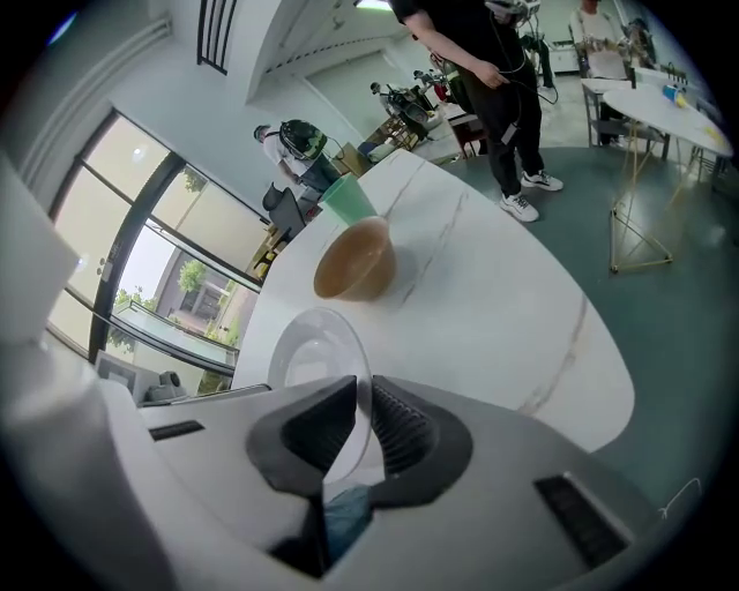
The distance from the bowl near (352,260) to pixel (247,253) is 9.3 ft.
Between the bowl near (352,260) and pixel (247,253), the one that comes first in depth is the bowl near (352,260).
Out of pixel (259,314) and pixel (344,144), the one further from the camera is pixel (344,144).
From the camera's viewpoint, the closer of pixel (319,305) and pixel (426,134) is pixel (319,305).
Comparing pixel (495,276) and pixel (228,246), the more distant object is pixel (228,246).
